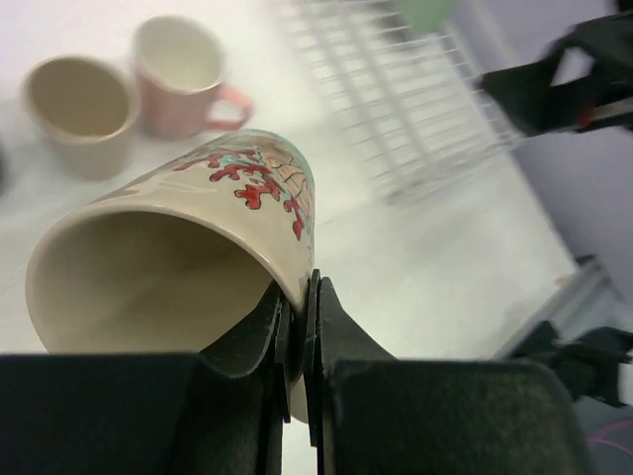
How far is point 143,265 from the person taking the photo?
0.167 m

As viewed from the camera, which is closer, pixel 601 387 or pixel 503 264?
pixel 601 387

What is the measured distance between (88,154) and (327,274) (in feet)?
0.897

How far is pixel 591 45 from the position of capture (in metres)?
0.244

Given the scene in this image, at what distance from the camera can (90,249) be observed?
13.8 centimetres

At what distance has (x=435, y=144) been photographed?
60.9 cm

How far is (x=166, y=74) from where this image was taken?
0.375m

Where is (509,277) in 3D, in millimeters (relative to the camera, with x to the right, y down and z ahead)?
(291, 57, 596)

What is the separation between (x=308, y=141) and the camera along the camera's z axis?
509 mm

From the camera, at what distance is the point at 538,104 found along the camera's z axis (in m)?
0.352

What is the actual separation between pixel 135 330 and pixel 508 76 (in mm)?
356

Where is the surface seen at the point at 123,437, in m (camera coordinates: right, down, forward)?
(-0.018, 0.018, 0.034)

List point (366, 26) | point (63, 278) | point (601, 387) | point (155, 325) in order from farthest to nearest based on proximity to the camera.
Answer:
point (366, 26) > point (601, 387) > point (155, 325) > point (63, 278)

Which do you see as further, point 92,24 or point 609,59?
point 92,24

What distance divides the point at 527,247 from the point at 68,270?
65.8 centimetres

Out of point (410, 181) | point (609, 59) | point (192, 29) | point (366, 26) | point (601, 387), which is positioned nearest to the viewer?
point (609, 59)

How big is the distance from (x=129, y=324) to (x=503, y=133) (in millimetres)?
709

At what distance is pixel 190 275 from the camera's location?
184mm

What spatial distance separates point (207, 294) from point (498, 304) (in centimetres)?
50.7

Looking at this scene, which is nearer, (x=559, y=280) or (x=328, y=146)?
(x=328, y=146)

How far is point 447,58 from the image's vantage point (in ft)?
2.243

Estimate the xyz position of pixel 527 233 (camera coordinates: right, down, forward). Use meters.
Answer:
(0.344, -0.013, 0.643)

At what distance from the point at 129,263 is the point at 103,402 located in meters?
0.138
